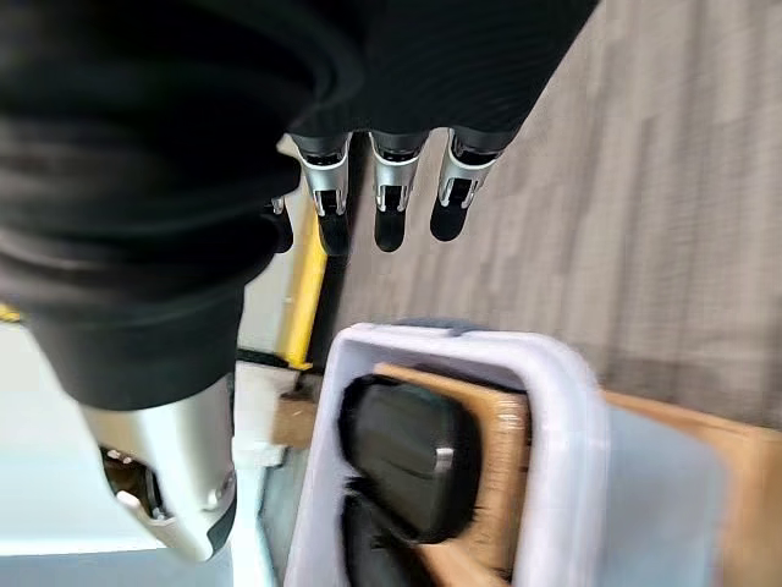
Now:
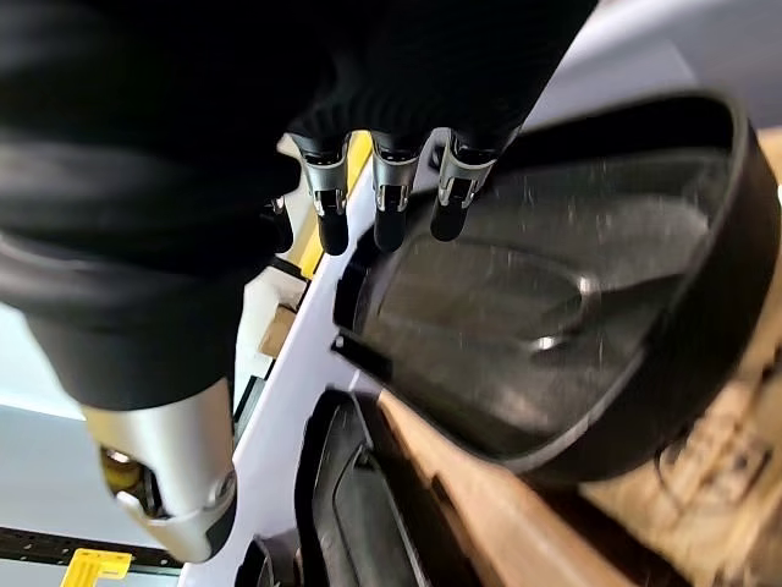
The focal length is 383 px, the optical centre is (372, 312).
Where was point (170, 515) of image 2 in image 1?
on the gripper
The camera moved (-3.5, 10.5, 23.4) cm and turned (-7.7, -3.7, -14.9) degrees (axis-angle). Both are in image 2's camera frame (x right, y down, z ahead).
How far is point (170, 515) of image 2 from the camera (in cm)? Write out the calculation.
Same point in image 1: it moves with the camera, so can't triangulate
Depth by eye ~ 8.6 cm
